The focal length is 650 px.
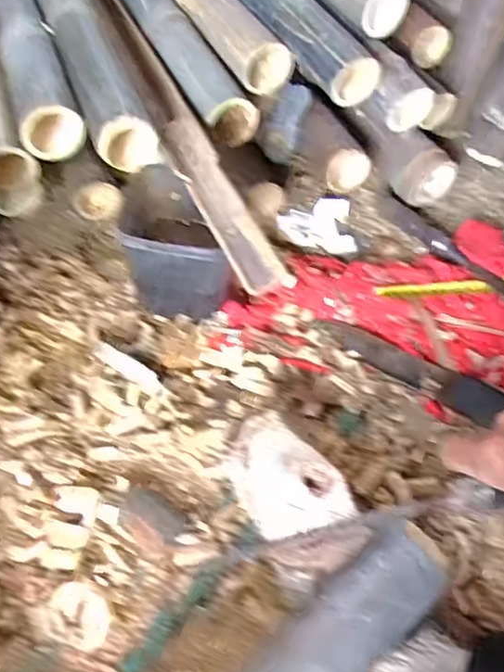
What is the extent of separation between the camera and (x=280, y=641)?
41.4cm

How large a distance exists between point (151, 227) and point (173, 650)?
37.3 centimetres

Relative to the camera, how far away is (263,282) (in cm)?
51.4

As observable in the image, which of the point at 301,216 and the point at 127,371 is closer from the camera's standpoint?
the point at 127,371

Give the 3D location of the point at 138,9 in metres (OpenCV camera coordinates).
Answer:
(-0.135, -0.389, 0.741)

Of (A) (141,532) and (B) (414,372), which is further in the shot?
(B) (414,372)

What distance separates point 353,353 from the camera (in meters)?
0.64

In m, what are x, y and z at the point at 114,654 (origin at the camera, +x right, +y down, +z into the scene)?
(-0.099, 0.229, 0.486)

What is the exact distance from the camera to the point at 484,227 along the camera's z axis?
2.406 ft

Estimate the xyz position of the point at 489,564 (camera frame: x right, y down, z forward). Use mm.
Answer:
(187, 180, 529)

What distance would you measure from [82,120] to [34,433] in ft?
0.95

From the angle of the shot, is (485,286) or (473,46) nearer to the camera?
(485,286)

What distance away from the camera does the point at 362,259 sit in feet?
2.38

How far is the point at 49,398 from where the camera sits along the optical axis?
0.61 meters

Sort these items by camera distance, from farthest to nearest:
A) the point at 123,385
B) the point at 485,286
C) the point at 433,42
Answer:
the point at 433,42 → the point at 485,286 → the point at 123,385

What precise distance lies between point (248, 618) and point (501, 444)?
0.751ft

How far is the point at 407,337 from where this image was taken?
64.9 cm

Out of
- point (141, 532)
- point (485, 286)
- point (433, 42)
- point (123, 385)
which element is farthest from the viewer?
point (433, 42)

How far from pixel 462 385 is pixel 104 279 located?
38.2 cm

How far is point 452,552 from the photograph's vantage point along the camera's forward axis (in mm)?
533

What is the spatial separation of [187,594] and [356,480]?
0.16 m

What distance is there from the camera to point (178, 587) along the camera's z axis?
1.687 feet

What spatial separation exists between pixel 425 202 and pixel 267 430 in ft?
1.28
